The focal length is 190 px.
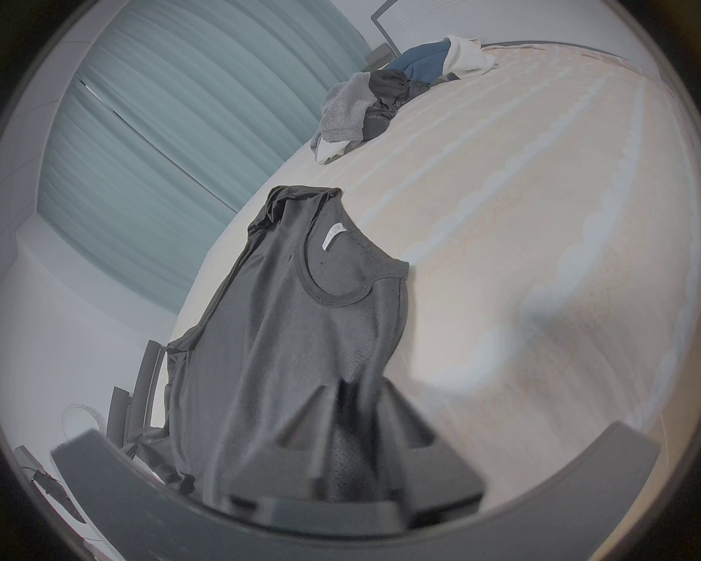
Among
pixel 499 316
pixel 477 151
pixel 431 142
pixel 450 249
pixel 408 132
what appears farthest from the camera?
pixel 408 132

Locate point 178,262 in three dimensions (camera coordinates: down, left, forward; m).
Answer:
(-0.184, 1.729, 1.499)

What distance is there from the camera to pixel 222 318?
11.32 inches

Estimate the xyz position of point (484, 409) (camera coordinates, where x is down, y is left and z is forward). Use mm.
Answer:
(53, -55, 58)

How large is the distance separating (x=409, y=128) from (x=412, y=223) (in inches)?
8.48

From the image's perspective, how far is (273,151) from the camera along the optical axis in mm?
1214

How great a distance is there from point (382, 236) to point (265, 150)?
1558 mm

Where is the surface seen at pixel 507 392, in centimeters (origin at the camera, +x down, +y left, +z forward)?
(4.5, -6.4, 5.6)

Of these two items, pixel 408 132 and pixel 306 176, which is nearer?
pixel 408 132

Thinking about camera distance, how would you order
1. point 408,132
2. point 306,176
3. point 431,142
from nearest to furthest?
point 431,142
point 408,132
point 306,176

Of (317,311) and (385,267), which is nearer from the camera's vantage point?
(385,267)

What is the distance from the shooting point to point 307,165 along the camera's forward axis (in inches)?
18.98

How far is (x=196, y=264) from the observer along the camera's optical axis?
5.184 feet

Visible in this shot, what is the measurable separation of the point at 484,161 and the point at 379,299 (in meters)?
0.14

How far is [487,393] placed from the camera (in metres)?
0.06

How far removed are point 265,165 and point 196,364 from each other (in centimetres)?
149.5

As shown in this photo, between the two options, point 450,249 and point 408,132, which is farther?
point 408,132

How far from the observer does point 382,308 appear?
0.412 feet

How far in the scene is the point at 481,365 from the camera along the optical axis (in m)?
0.07

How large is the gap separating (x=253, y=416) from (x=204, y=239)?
1.89 meters

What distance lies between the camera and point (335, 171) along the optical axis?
0.990 ft

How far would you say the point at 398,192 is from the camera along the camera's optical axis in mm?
165

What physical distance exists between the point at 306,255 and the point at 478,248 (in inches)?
6.33
